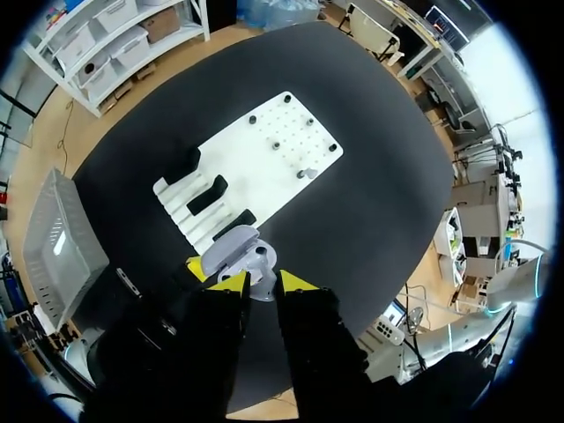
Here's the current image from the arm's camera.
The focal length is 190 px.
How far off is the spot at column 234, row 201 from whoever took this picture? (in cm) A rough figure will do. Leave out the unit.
27
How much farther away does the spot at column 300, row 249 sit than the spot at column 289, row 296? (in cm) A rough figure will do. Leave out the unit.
21
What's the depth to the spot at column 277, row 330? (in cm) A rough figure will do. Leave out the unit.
27
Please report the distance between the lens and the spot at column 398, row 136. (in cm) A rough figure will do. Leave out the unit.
34
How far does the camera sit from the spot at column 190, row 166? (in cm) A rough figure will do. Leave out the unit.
24
